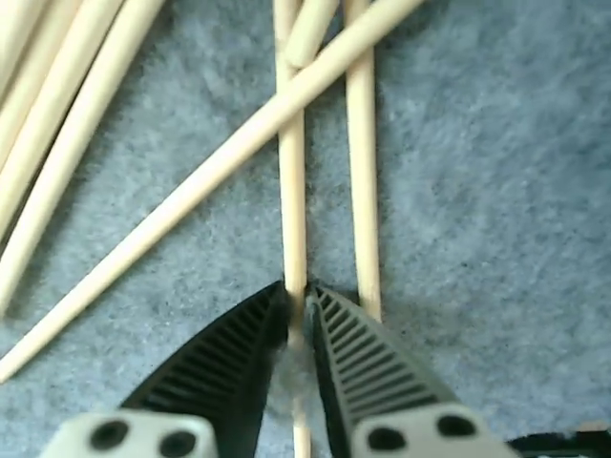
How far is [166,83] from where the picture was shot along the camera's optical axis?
0.302ft

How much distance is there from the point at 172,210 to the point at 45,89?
3.6 cm

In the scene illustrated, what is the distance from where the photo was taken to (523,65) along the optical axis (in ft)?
0.290

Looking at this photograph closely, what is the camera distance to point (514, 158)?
98mm

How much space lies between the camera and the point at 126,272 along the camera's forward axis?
0.116 meters

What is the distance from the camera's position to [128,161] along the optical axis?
10.1 centimetres

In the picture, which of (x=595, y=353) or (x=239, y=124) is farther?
(x=595, y=353)

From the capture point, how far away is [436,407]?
0.262ft

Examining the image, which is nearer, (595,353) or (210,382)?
(210,382)

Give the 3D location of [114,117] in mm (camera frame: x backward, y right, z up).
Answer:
(-96, -42, 24)

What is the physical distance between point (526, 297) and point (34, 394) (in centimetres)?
15.6

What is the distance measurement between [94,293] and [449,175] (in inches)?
3.79

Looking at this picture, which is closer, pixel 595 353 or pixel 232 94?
pixel 232 94

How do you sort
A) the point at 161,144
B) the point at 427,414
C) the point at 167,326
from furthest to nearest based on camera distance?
the point at 167,326
the point at 161,144
the point at 427,414

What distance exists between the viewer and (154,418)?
0.252ft

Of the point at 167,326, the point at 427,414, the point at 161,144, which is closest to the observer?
the point at 427,414

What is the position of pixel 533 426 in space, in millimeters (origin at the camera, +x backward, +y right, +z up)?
(-142, 75, -66)

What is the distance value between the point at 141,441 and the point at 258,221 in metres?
0.053

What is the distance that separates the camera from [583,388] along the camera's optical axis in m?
0.134

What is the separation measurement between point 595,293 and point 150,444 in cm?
11.4

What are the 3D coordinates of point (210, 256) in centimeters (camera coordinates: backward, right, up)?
(-11.2, -2.5, -0.7)

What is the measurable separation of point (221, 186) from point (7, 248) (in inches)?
2.37

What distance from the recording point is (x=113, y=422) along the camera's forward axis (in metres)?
0.076
